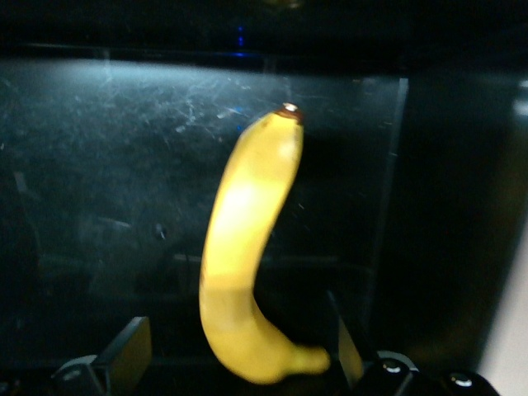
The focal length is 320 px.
The estimated depth of the banana from the camera is 7.9 inches.
In the tool frame, the up-or-down offset from the tool line to the banana is 1.2 inches down.
Relative to the jaws, the side-to-side position of the banana is 0.1 inches to the left.
